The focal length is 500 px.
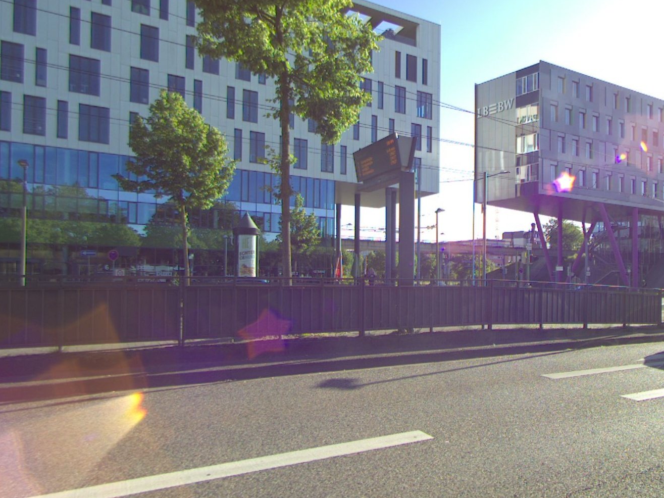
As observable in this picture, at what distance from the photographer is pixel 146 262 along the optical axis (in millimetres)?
41820

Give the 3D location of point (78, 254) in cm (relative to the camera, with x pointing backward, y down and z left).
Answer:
(-4011, 44, 1896)

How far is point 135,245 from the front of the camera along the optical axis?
1639 inches

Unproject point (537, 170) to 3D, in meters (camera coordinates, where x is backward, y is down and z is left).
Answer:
(-60.05, -9.47, -25.67)

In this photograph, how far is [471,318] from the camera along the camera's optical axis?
9330 millimetres

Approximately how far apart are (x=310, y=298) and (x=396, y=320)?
1.63 metres

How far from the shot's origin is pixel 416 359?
25.9 feet

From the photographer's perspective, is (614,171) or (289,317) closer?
(289,317)

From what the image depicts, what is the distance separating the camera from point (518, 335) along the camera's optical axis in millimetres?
9542

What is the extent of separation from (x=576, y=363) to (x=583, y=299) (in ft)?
12.4

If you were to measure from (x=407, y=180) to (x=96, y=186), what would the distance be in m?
37.3

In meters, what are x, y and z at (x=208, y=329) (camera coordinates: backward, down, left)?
(-7.39, 1.12, 1.76)

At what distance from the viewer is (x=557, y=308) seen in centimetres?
1035

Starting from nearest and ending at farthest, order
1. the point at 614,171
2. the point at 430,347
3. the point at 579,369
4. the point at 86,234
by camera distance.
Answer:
the point at 579,369, the point at 430,347, the point at 86,234, the point at 614,171

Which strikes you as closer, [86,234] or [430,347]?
[430,347]

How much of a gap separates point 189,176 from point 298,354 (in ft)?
39.1

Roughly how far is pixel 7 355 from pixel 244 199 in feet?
130

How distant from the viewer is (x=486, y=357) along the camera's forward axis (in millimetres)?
7856

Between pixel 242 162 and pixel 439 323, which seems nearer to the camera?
pixel 439 323

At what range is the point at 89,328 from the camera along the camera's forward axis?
22.3ft

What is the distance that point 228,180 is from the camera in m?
18.6

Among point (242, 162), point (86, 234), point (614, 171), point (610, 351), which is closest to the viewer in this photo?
point (610, 351)

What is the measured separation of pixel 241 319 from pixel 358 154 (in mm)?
4373
